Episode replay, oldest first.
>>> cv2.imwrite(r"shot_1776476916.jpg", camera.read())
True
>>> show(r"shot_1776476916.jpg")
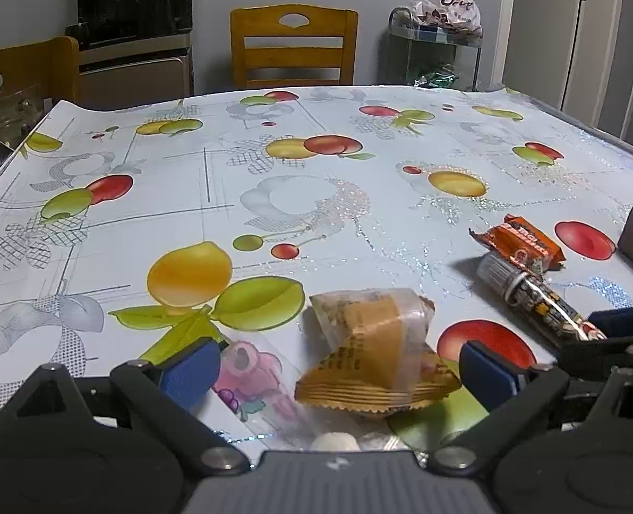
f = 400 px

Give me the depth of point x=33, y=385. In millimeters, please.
76

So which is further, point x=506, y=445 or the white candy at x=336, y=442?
white candy at x=336, y=442

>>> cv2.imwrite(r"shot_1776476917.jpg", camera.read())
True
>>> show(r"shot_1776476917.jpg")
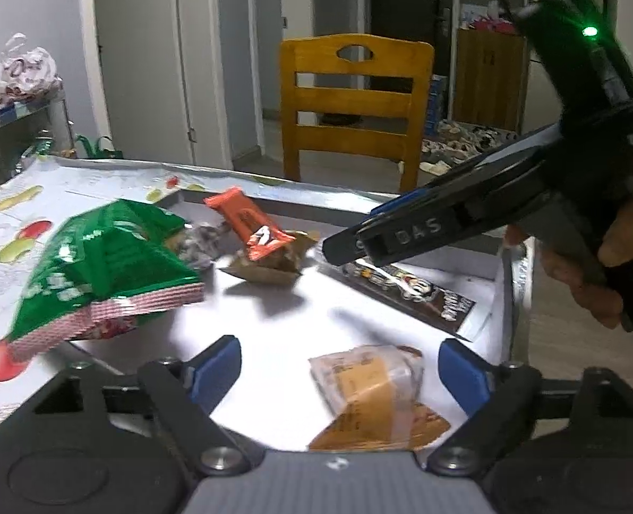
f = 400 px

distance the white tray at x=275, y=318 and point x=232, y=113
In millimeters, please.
2412

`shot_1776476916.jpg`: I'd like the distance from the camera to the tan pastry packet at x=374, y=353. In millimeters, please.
131

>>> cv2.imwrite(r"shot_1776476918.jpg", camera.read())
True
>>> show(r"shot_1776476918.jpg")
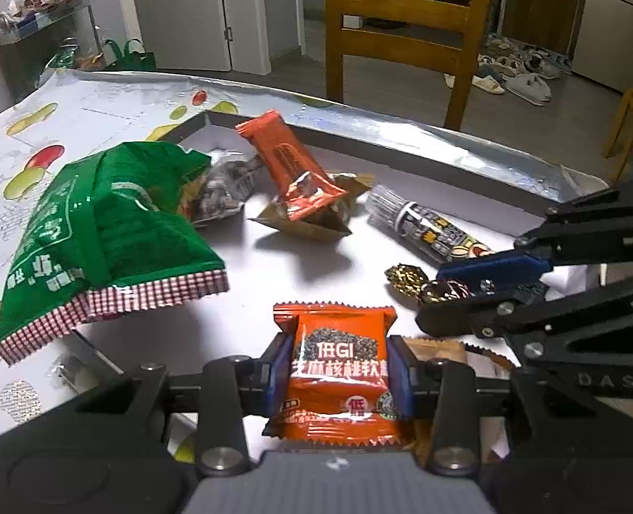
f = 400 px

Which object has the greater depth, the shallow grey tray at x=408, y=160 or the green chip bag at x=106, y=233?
shallow grey tray

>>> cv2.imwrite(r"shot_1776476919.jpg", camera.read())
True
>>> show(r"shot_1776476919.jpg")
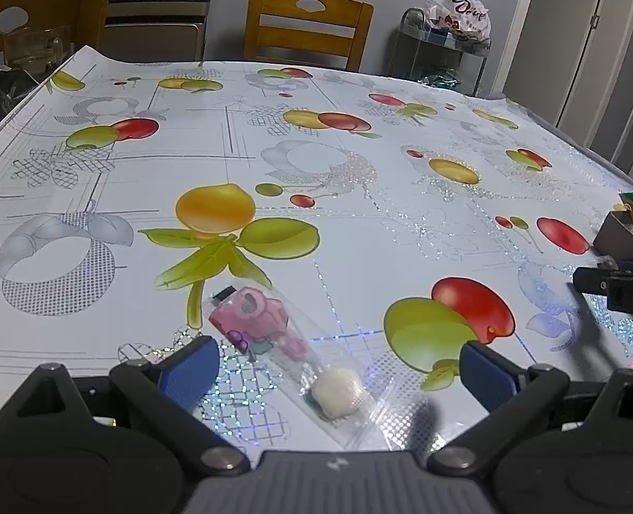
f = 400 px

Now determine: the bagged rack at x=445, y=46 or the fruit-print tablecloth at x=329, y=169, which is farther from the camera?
bagged rack

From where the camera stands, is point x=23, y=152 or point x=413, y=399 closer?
point x=413, y=399

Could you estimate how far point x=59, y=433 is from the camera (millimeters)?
57

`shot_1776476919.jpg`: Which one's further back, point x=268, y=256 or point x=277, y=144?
point x=277, y=144

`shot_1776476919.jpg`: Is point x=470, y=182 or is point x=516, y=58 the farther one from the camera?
point x=516, y=58

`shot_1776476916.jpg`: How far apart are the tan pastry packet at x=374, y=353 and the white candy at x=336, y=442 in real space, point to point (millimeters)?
36

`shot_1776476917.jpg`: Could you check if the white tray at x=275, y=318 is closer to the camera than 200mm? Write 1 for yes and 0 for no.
0

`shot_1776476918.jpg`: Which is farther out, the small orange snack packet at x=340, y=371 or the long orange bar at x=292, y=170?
long orange bar

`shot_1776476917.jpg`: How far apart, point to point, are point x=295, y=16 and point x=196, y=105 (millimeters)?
1373

